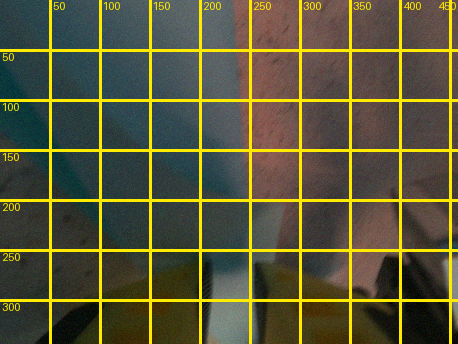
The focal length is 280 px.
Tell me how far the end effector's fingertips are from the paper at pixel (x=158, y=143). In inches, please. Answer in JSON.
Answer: {"estimate_in": 2.0}
